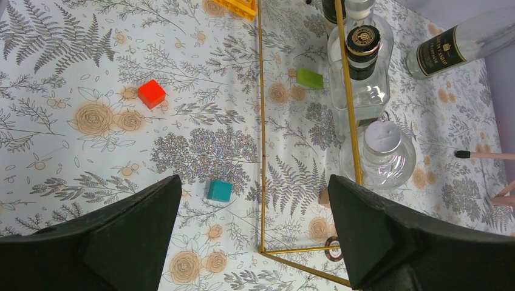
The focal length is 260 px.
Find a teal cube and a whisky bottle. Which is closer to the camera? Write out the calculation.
Teal cube: at (220, 188), depth ≈ 35.0 cm
Whisky bottle: at (483, 34), depth ≈ 50.4 cm
Compare the depths: 35.0 < 50.4
Closer to the camera: teal cube
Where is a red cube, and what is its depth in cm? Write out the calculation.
Pixel: (150, 92)
Opposite edges: (143, 85), (159, 103)
Size in the image = √((159 − 143)² + (103 − 85)²) = 24 px
Real size ≈ 3.0 cm
Depth = focal length × real size / size in the image = 260 × 3.0 / 24 = 32.5 cm
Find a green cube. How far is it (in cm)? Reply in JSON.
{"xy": [310, 79], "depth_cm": 48.2}
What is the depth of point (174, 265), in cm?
32.9
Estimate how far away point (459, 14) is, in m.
0.736
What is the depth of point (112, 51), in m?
0.354
